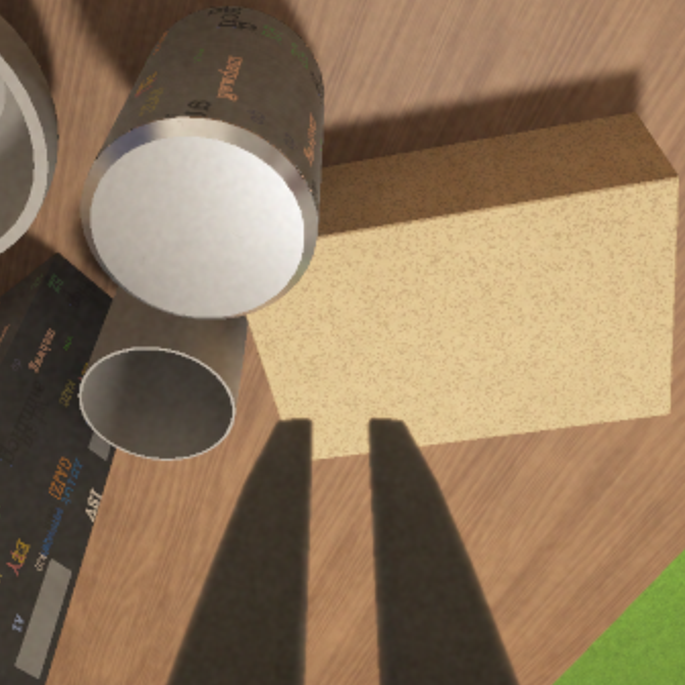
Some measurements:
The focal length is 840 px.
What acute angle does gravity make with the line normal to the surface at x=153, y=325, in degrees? 90°.
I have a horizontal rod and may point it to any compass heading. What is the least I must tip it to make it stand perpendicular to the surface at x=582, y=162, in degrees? 0°.
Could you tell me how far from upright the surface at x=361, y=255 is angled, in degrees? 90°.
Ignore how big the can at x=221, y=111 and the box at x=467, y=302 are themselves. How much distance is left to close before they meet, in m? 0.004m.
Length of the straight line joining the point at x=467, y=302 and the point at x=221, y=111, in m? 0.140m.
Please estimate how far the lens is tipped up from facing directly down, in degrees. 40°.
